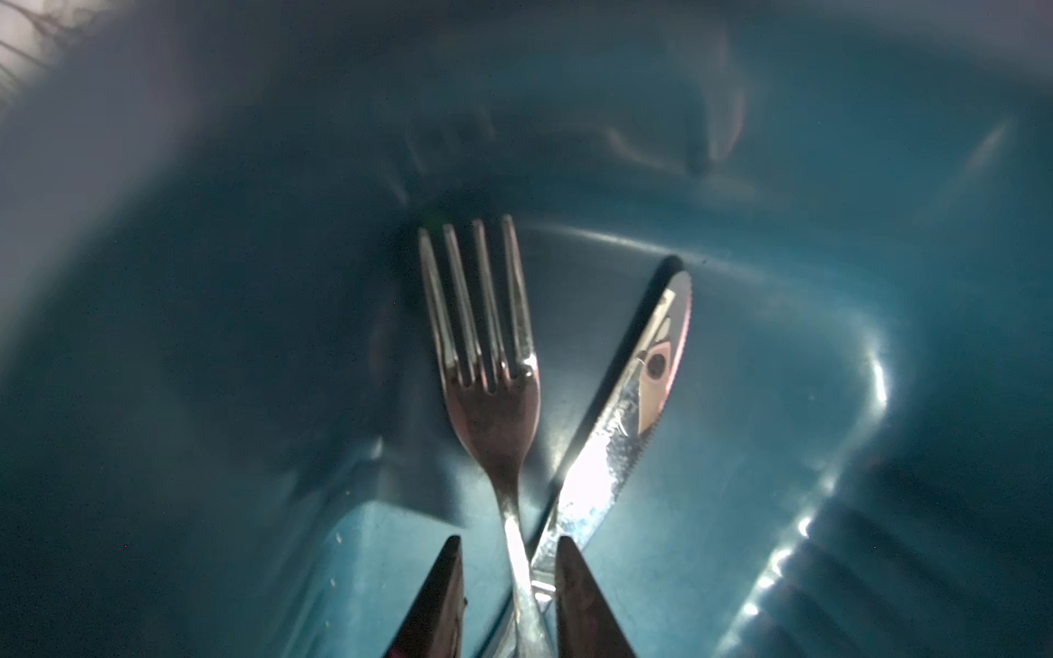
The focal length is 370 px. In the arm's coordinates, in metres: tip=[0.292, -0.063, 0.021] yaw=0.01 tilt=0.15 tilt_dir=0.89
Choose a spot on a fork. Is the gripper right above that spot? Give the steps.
Fork: at (495, 412)
Where the gripper would land: (505, 539)
Error right in the picture: about -0.003 m
Error up in the picture: about 0.037 m
Picture right, in the arm's axes = (cos(yaw), sin(yaw)) = (cos(0.01), sin(0.01)) = (1.000, 0.010)
Picture up, in the arm's axes = (-sin(yaw), cos(yaw)) = (-0.010, 1.000)
Move = error right * picture right + error up * picture up = -0.003 * (1.000, 0.010) + 0.037 * (-0.010, 1.000) = (-0.003, 0.037) m
Target = tip + move = (0.292, -0.063) + (-0.003, 0.037) = (0.289, -0.026) m
Length of the move = sqrt((-0.003)^2 + 0.037^2) = 0.037 m
Lined up (within 0.02 m)? 0.037 >= 0.02, so no
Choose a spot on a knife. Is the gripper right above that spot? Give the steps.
Knife: at (630, 414)
Where the gripper would land: (505, 539)
Error right in the picture: about 0.031 m
Error up in the picture: about 0.034 m
Picture right, in the arm's axes = (cos(yaw), sin(yaw)) = (cos(0.01), sin(0.01)) = (1.000, 0.010)
Picture up, in the arm's axes = (-sin(yaw), cos(yaw)) = (-0.010, 1.000)
Move = error right * picture right + error up * picture up = 0.031 * (1.000, 0.010) + 0.034 * (-0.010, 1.000) = (0.031, 0.034) m
Target = tip + move = (0.292, -0.063) + (0.031, 0.034) = (0.323, -0.029) m
Length of the move = sqrt(0.031^2 + 0.034^2) = 0.046 m
Lined up (within 0.02 m)? 0.046 >= 0.02, so no
